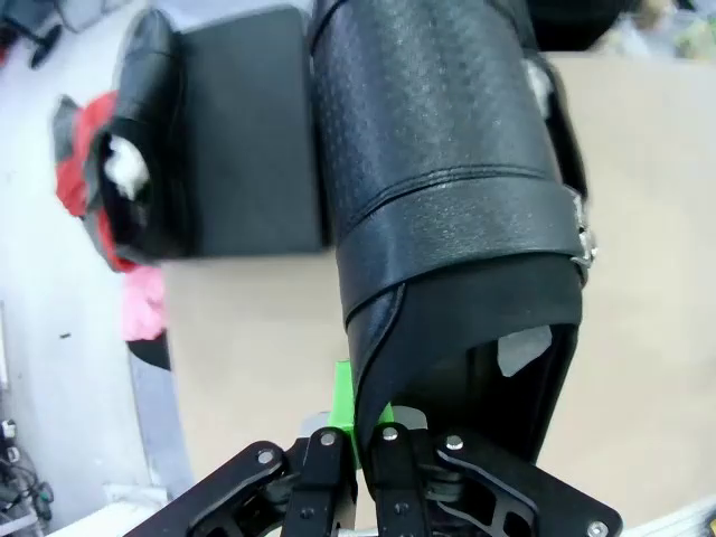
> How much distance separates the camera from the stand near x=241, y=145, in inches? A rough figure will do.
15 inches from the camera.
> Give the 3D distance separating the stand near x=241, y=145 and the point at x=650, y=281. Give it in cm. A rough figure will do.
47 centimeters
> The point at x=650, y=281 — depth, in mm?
That's 381 millimeters.
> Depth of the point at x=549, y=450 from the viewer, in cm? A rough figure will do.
Estimated at 38 centimeters.
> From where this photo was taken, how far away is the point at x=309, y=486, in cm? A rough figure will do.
Approximately 9 centimeters.
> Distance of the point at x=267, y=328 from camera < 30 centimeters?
no
